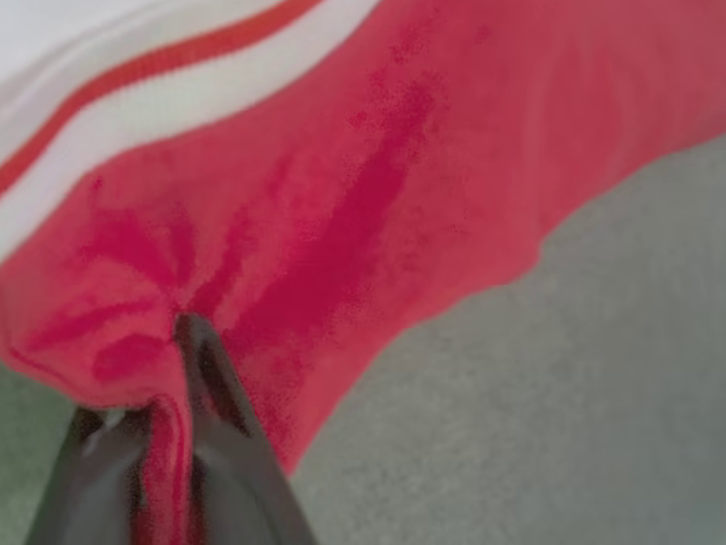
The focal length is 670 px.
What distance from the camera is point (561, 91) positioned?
185 mm

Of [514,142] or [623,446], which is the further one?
[623,446]

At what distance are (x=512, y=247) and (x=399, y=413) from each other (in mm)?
45

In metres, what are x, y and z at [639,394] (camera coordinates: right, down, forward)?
(0.077, 0.035, 0.227)

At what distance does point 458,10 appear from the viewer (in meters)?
0.159

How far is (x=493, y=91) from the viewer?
161 mm

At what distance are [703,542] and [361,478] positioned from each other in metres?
0.173

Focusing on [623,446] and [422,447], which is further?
[623,446]

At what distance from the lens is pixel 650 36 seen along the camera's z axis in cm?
21.4

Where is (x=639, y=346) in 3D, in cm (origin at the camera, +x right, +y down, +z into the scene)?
(7.7, 2.1, 22.4)

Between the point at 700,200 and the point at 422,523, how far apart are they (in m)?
0.144

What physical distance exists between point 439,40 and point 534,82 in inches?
1.36

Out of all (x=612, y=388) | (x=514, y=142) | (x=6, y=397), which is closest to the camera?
(x=6, y=397)

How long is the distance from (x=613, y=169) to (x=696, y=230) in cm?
5.5

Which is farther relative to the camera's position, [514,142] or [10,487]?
[514,142]

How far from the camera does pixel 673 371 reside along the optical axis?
239 millimetres

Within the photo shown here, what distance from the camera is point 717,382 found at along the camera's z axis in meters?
0.262

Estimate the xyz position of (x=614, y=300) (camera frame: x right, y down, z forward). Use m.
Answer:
(0.067, 0.007, 0.213)

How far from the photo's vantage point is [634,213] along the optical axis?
21.9 centimetres

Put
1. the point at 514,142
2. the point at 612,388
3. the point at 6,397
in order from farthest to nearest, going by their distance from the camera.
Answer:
the point at 612,388, the point at 514,142, the point at 6,397

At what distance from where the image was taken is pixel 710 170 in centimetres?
25.0

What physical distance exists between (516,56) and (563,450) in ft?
0.341

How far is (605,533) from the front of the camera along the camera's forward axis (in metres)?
0.223
